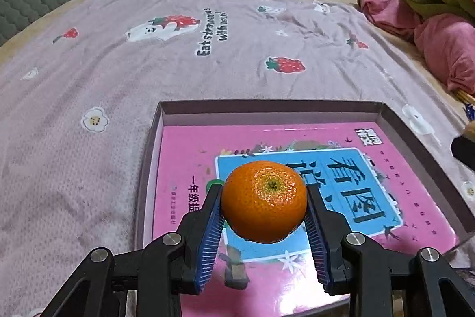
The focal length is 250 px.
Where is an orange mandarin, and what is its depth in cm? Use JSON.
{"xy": [265, 200], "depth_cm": 9.6}
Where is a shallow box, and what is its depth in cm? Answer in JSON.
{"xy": [424, 151], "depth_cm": 26.4}
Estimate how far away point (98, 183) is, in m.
0.191
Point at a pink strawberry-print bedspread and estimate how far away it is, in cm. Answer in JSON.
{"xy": [108, 58], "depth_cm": 33.9}
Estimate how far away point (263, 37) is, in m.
0.507
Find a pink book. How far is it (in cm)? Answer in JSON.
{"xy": [198, 156], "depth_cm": 24.6}
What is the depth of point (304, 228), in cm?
19.6
